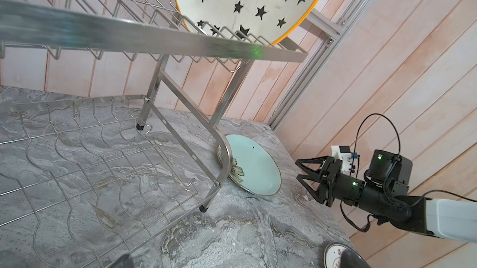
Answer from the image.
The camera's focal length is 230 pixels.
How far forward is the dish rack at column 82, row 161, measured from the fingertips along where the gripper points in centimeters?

That'd be 26.6 cm.

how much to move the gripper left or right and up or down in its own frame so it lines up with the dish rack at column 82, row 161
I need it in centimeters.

Move the gripper 26.5 cm to the left and 13.2 cm down.

